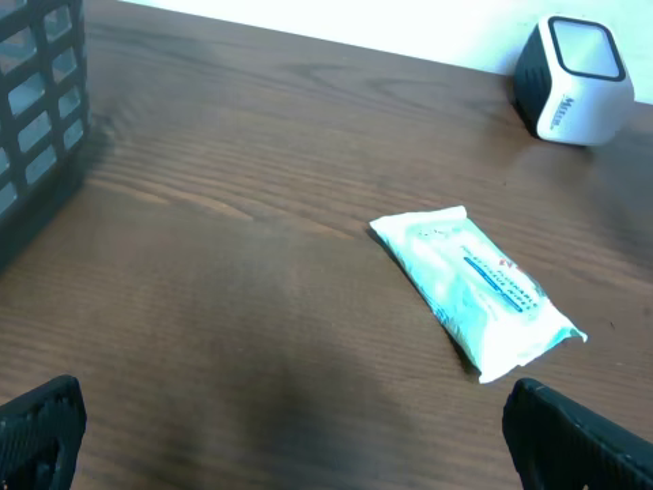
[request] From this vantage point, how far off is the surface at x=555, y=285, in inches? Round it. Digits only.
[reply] 13
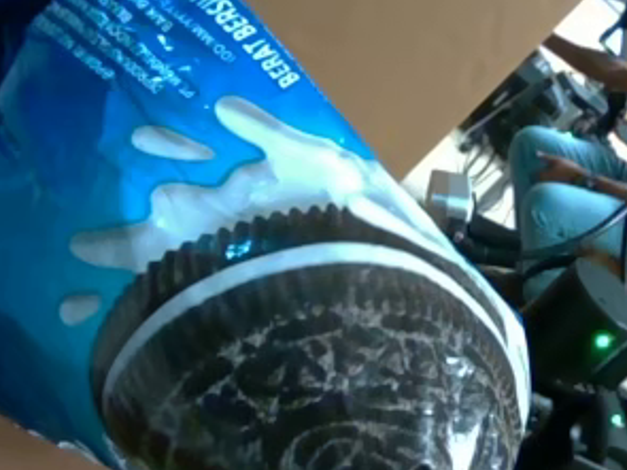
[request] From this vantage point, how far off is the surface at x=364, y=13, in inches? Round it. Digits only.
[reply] 31
